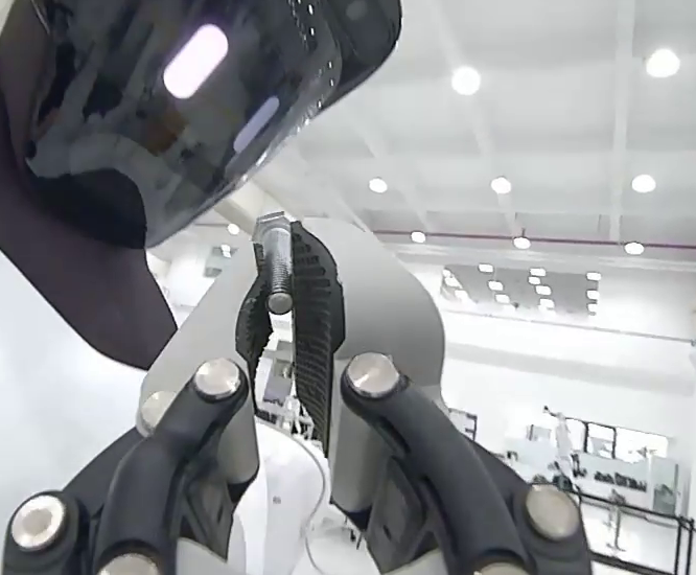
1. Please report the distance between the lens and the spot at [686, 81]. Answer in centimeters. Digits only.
512.3
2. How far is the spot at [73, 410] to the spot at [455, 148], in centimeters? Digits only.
682.9
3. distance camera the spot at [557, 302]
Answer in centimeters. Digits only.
791.5
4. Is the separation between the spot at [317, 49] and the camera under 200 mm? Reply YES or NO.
NO
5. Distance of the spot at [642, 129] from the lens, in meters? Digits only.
5.821
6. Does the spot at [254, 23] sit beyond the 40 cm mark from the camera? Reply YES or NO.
NO
